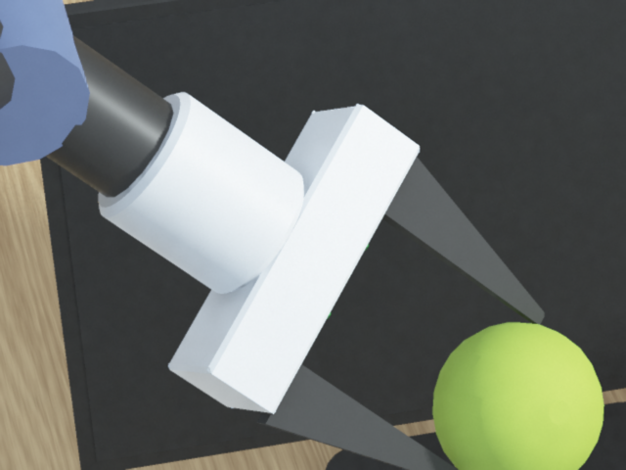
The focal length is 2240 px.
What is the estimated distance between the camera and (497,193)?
3.731 feet

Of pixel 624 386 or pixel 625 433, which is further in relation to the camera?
pixel 625 433

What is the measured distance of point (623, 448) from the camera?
1.384 meters

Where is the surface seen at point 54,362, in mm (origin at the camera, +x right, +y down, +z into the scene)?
(-168, 83, 1456)

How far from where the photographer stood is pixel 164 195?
900 millimetres

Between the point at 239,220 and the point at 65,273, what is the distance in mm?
227

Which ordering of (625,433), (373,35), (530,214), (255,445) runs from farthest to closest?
(625,433)
(255,445)
(530,214)
(373,35)

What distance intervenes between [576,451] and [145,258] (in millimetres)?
260

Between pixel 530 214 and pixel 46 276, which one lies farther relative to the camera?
pixel 46 276

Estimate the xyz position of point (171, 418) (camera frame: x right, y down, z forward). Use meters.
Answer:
(-0.076, 0.099, 1.205)

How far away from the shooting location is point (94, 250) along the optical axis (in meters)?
1.108

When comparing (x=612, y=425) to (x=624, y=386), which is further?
(x=612, y=425)

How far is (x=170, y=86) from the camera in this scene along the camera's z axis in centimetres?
104.6

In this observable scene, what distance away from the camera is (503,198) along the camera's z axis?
114.1 cm

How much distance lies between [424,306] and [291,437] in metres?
0.114

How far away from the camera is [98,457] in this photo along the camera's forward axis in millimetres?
1215

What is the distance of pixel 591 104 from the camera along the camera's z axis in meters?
1.108

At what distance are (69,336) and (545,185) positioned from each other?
255 millimetres

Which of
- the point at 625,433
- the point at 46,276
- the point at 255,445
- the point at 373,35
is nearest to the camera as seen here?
the point at 373,35

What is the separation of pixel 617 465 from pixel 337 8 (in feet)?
1.495

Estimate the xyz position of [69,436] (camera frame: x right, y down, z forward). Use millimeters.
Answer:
(-153, 127, 1410)

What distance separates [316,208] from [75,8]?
159 millimetres

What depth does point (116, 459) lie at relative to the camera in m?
1.220
